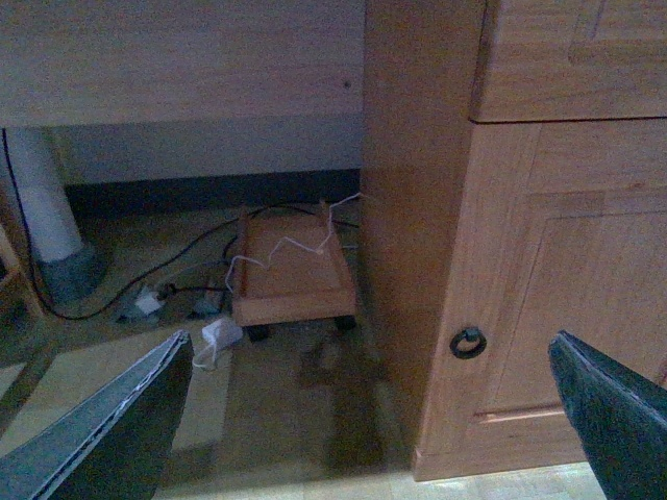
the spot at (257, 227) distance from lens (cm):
111.3
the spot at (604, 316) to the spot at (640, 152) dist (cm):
19.8
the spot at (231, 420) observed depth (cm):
72.7
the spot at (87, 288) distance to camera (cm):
106.2
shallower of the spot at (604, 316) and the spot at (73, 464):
spot at (73, 464)
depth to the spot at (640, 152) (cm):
36.4
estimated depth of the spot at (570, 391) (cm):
9.3
